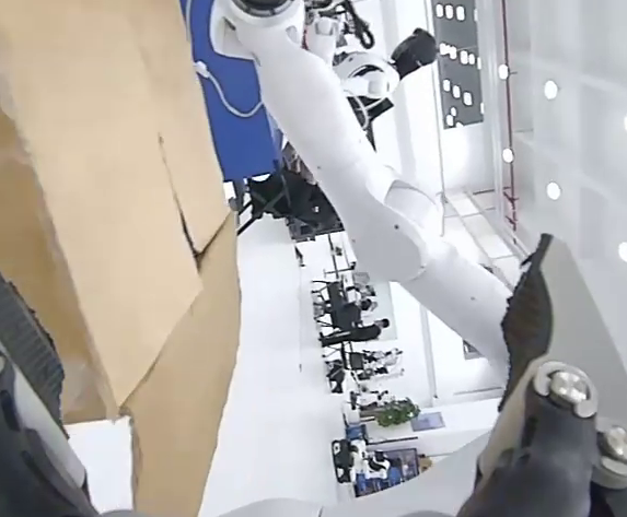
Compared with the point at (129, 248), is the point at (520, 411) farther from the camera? No.
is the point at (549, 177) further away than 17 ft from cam Yes.
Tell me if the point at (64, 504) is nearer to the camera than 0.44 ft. Yes.
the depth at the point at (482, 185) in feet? 27.6 ft.
